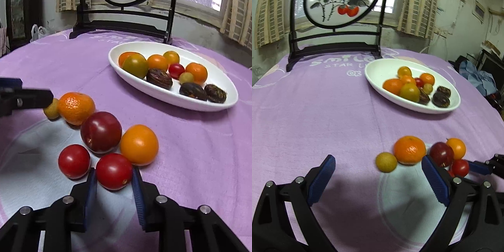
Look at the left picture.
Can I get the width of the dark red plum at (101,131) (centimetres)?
3.6
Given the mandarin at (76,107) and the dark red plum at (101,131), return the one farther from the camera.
mandarin
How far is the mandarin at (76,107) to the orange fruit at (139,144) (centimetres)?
7.4
